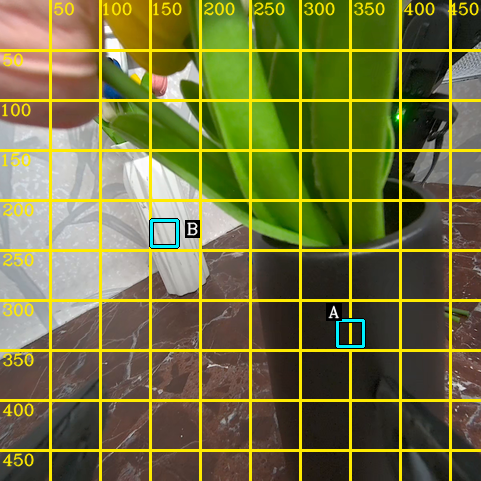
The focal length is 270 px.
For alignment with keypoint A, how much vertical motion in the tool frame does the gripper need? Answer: In the wrist camera image, the vertical offset of keypoint A from the gripper's pointing line is 0.023 m up.
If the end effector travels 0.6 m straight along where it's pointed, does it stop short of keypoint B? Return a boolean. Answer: False
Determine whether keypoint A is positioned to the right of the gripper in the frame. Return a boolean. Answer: True
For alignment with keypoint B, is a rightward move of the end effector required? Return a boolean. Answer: False
